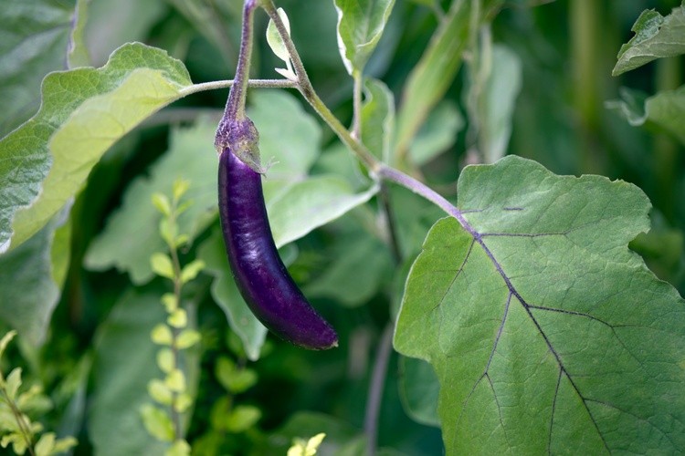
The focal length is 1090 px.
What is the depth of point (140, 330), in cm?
77.6
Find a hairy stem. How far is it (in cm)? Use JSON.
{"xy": [231, 82], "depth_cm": 56.4}
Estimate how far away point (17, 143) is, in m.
0.57
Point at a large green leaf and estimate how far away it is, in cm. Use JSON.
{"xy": [145, 218], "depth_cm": 76.4}
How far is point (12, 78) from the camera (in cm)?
73.1
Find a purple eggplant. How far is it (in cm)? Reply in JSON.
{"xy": [262, 257], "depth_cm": 54.0}
